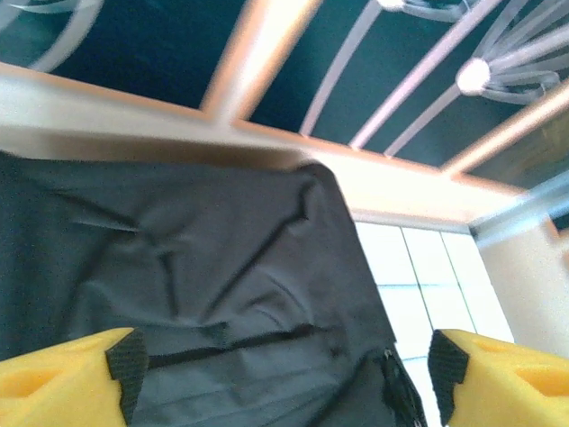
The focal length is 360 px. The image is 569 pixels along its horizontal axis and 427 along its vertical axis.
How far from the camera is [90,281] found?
0.710ft

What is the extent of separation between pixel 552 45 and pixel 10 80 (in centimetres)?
47.2

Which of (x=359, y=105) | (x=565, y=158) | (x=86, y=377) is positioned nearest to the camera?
(x=86, y=377)

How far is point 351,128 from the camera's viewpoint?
0.40 metres

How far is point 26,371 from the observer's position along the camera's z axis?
0.07 meters

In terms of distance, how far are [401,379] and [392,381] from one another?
0.01 m

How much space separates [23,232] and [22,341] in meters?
0.06

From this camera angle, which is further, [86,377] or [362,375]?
[362,375]

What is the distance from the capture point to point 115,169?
0.849 feet

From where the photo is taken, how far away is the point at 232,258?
27.3cm

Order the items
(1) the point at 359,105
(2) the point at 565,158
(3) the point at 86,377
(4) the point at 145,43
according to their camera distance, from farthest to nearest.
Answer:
(2) the point at 565,158, (1) the point at 359,105, (4) the point at 145,43, (3) the point at 86,377

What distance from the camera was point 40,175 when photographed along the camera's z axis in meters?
0.23

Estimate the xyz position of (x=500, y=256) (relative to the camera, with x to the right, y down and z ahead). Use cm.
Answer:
(42.9, 8.5, 70.5)

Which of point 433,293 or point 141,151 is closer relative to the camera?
point 141,151

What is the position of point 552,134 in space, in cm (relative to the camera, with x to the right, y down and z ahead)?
(35.9, -10.6, 47.5)

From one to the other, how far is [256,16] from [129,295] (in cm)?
21.6

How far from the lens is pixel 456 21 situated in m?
0.29

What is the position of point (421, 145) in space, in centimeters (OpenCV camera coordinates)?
(17.3, -8.6, 44.9)

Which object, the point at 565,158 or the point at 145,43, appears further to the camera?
the point at 565,158

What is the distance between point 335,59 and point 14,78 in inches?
10.17

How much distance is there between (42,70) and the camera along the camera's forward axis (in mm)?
273

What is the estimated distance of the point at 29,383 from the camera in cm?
7.1

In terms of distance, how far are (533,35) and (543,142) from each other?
0.23 m
